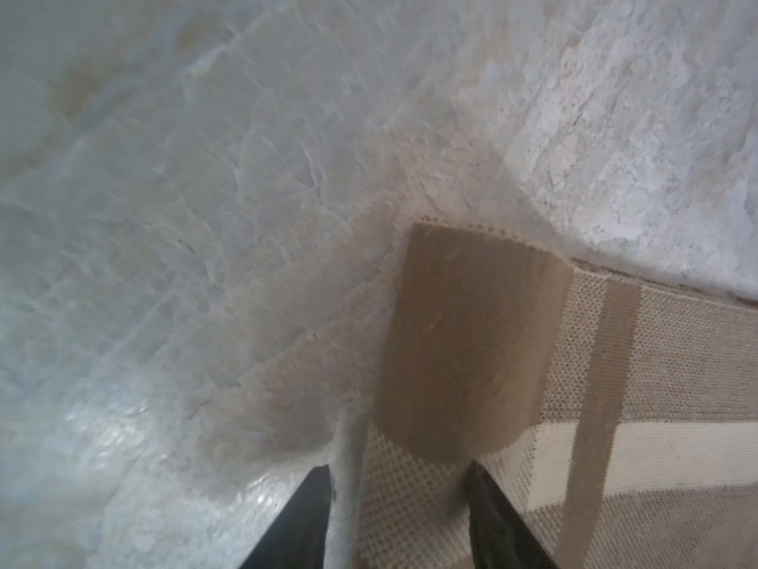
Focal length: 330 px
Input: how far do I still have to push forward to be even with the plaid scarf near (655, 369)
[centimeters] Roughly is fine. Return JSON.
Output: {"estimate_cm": 5}
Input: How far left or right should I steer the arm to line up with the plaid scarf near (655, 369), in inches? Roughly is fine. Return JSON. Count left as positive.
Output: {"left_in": -4}
